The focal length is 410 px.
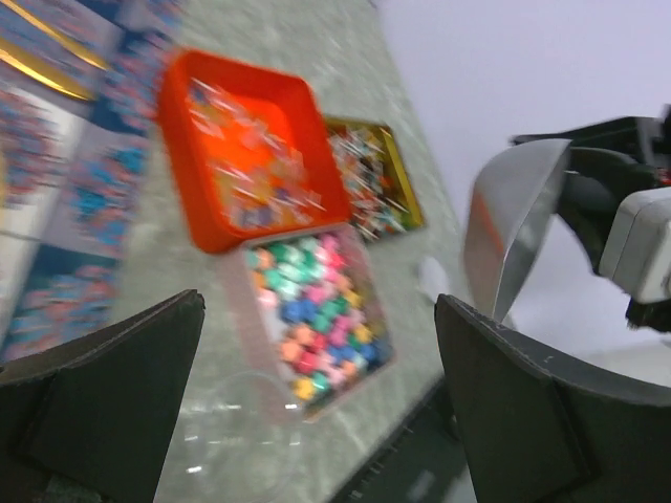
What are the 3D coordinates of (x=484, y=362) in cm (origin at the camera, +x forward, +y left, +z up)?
(10.0, -3.7, -2.6)

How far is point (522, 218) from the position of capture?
0.752 ft

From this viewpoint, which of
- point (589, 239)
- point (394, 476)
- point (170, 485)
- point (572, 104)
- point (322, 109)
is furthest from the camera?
point (572, 104)

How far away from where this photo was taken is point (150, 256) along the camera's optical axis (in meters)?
0.351

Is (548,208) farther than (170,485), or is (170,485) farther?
(170,485)

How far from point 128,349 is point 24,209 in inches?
10.53

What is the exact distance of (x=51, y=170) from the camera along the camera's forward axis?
12.27 inches

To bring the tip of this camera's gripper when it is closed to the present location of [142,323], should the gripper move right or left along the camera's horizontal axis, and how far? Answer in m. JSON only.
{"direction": "left", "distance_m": 0.044}

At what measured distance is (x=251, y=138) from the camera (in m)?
0.470

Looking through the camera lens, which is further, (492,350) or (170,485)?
(170,485)

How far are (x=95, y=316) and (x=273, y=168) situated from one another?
25.7 cm

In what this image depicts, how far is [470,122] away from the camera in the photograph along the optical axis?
83.5 cm

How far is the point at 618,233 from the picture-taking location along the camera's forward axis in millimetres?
183

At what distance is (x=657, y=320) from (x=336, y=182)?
1.200 ft

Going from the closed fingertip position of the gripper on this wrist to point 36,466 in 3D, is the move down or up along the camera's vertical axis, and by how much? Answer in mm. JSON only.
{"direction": "down", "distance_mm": 18}

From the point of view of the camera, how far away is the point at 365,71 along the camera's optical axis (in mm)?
741

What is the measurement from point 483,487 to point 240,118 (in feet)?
1.462

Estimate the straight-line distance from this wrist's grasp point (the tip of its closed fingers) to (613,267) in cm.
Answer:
13.9

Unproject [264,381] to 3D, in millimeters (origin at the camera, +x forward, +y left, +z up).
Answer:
(380, 64, -118)

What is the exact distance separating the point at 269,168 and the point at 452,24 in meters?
0.575

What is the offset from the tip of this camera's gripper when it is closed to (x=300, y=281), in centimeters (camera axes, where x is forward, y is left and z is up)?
(29.9, 3.1, -1.2)

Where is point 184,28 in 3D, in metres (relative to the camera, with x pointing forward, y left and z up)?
(0.454, 0.168, 0.252)

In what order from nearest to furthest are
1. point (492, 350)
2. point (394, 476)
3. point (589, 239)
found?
1. point (492, 350)
2. point (589, 239)
3. point (394, 476)

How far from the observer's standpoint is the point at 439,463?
55.3cm

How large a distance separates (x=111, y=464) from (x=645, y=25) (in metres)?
0.876

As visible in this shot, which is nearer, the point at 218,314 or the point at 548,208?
the point at 548,208

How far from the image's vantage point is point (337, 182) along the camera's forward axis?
0.496 m
